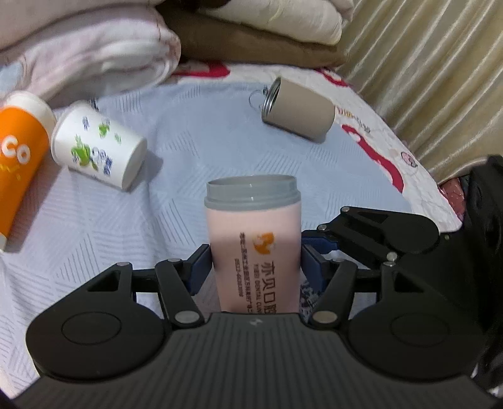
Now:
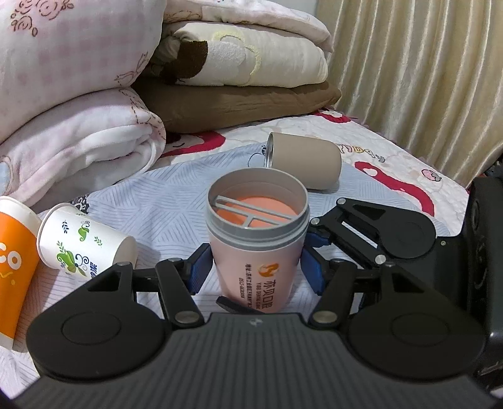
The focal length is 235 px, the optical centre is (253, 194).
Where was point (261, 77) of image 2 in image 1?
[277, 25]
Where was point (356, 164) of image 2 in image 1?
[343, 126]
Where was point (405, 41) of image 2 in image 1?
[423, 36]
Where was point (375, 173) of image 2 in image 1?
[358, 139]
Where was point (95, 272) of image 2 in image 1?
[109, 167]
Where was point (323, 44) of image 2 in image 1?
[344, 12]
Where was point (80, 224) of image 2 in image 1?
[101, 121]
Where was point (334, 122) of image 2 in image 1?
[332, 83]
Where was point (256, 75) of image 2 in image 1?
[273, 22]
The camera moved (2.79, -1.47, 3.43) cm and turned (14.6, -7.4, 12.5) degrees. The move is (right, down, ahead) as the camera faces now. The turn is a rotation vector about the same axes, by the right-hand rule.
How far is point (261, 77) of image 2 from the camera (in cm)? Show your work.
Same point in image 1: (277, 25)
Lens distortion: too large to triangulate
Depth ≈ 51.2 cm
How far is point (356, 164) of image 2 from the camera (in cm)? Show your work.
Same point in image 1: (343, 126)
Lens distortion: too large to triangulate
Depth ≈ 50.4 cm
